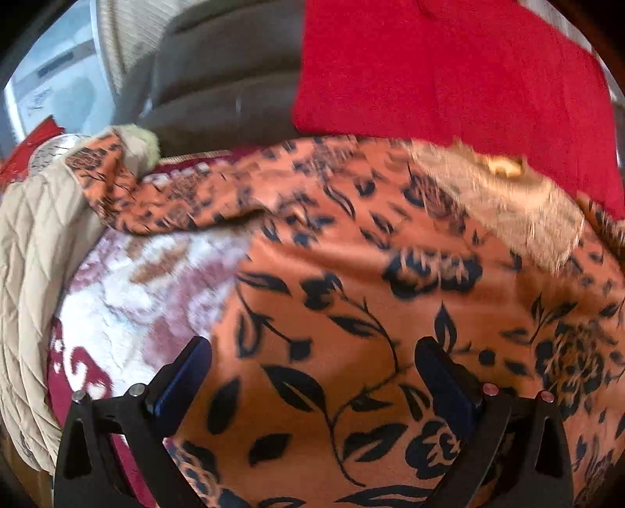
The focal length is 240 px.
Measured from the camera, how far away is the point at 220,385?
0.349 ft

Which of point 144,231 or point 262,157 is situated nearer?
point 144,231

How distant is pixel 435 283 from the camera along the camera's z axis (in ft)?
0.45

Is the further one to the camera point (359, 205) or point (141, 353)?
point (359, 205)

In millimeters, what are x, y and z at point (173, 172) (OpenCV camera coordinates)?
(-216, -146, 302)

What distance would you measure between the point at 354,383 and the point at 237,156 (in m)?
0.29

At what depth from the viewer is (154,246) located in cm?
18.6

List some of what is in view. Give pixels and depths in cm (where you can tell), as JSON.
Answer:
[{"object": "beige quilted coat", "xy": [34, 266]}, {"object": "flowered blanket", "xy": [128, 289], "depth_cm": 15.6}]

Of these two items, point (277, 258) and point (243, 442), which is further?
point (277, 258)

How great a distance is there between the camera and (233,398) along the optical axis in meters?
0.10

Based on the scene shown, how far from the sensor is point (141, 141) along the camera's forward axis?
322 millimetres

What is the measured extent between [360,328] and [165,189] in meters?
0.30

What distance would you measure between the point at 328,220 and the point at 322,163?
80 mm

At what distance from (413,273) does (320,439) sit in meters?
0.11

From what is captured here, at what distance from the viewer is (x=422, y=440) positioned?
0.08 metres

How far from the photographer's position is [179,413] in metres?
0.07

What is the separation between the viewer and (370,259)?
0.14 m

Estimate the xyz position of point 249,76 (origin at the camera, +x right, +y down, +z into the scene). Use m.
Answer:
(-0.108, -0.323, 0.299)
